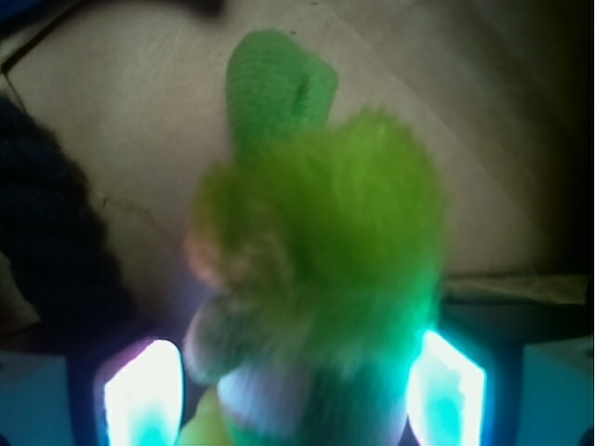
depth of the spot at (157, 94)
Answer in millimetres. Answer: Somewhere near 80 millimeters.
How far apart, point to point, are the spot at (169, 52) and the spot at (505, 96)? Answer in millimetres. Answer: ~97 millimeters
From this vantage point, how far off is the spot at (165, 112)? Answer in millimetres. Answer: 81 millimeters or so.
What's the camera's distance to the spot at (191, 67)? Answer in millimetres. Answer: Estimated at 81 millimeters.
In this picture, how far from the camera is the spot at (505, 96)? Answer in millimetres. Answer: The camera is 85 millimeters from the spot at (505, 96).
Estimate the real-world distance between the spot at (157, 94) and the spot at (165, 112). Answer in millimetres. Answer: I get 5 millimeters.
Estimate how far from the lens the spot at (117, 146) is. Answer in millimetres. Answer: Roughly 80 millimeters from the viewpoint.
